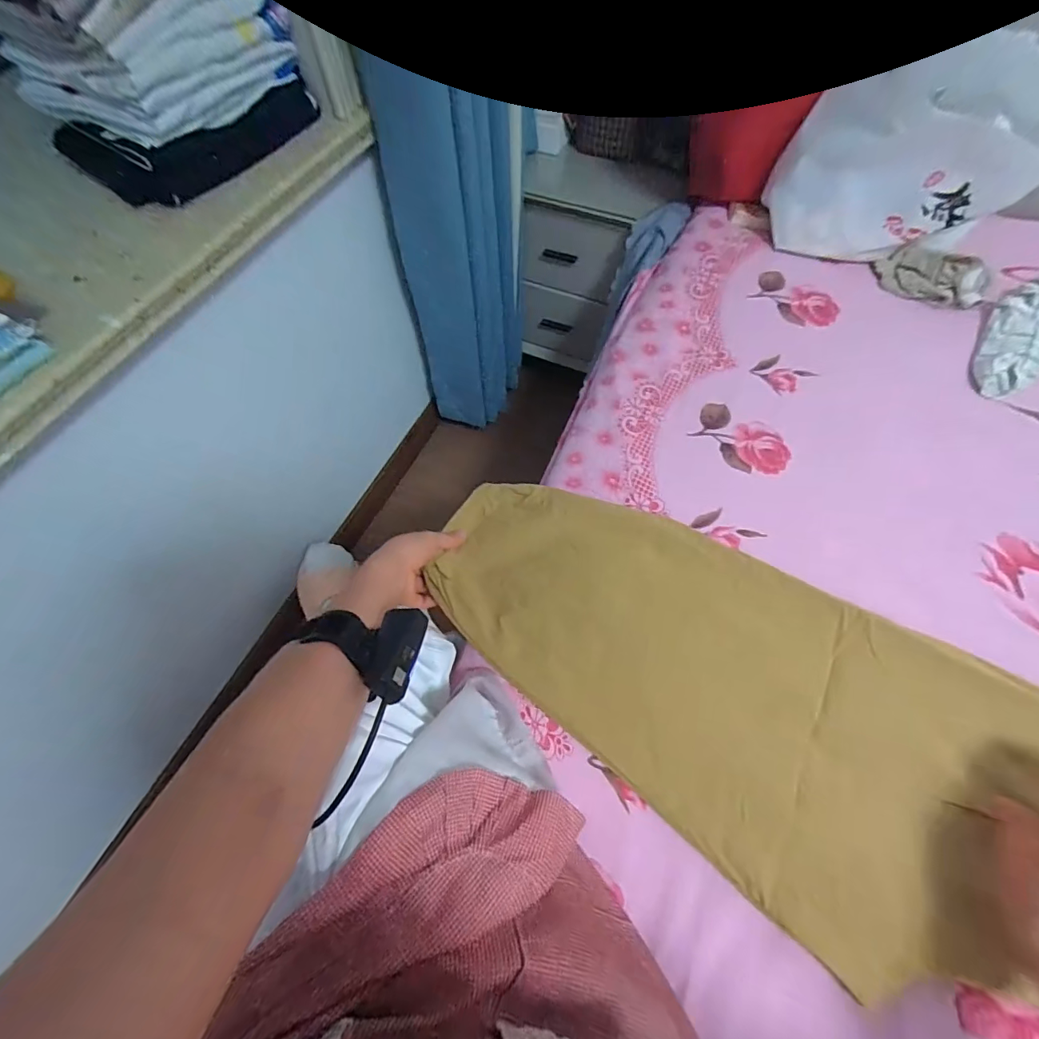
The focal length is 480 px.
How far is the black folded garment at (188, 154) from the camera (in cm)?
65.6
